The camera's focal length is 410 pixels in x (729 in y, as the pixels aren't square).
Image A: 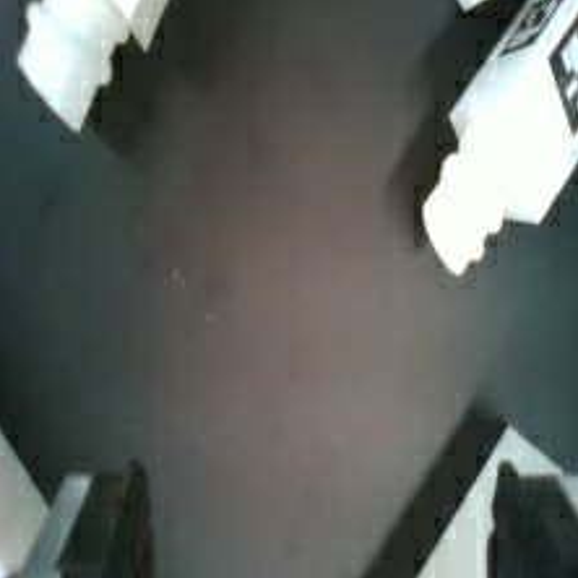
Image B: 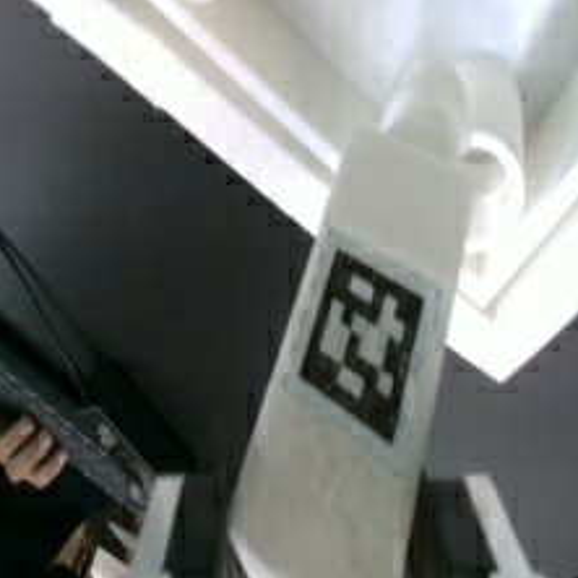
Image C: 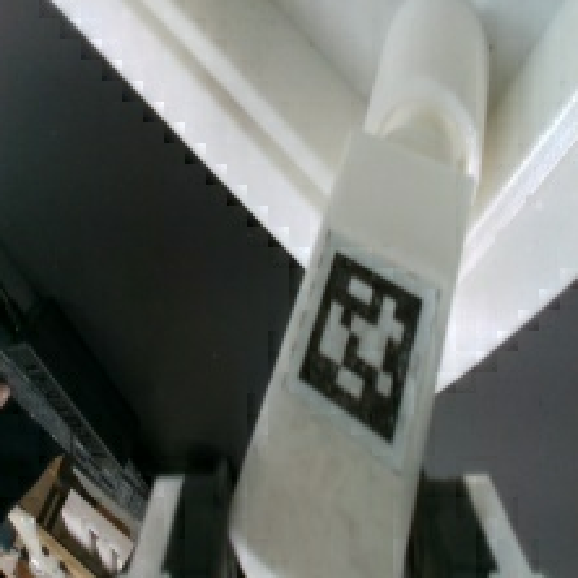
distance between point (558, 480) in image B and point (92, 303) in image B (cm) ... 36.3
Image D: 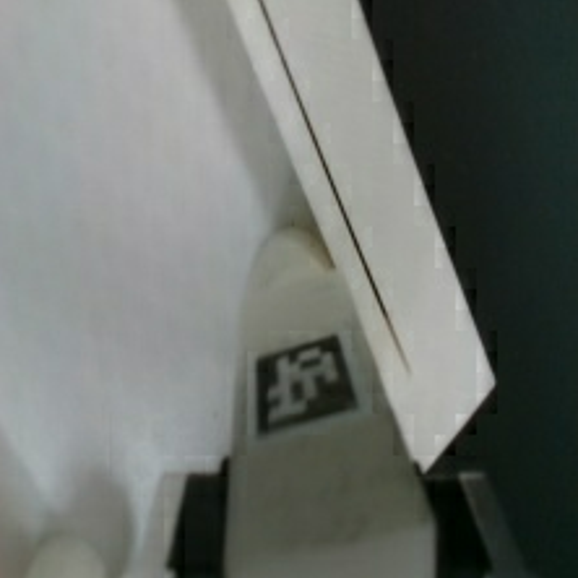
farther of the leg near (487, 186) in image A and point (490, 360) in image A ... point (490, 360) in image A
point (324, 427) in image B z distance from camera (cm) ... 7.5
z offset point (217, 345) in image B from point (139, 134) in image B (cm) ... 8.3
